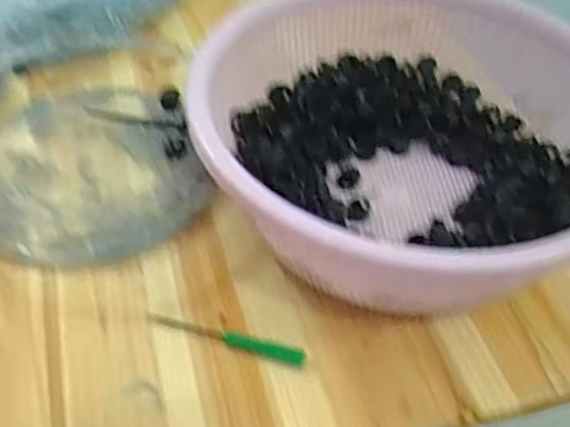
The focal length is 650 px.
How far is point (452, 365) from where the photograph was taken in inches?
15.07

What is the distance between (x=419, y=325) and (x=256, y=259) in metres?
0.113

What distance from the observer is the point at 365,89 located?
51.4 centimetres

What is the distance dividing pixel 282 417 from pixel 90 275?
0.156 metres

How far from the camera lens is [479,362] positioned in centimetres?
38.5

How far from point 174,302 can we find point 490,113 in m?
0.290

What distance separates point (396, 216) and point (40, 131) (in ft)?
0.933

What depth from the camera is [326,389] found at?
1.218 ft

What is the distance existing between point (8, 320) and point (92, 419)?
0.290ft

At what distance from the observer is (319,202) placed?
443 millimetres

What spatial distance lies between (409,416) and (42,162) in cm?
31.8

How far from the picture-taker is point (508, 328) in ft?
1.319

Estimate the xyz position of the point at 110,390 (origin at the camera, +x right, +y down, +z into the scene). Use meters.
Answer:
(-0.098, 0.099, 0.366)

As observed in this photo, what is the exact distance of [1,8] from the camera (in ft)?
1.814

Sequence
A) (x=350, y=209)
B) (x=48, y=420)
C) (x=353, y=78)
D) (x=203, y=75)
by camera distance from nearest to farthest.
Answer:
(x=48, y=420), (x=203, y=75), (x=350, y=209), (x=353, y=78)

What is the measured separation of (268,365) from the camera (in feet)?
1.239

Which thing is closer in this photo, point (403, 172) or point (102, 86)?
point (403, 172)

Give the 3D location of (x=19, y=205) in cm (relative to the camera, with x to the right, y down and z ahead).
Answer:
(-18.4, -0.5, 45.7)

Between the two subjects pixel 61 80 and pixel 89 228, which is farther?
pixel 61 80

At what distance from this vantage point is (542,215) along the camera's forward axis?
1.375ft

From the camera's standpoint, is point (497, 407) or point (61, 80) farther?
point (61, 80)

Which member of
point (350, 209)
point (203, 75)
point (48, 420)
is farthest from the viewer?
point (350, 209)

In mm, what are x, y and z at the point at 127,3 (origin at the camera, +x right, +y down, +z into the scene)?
(-145, -193, 601)
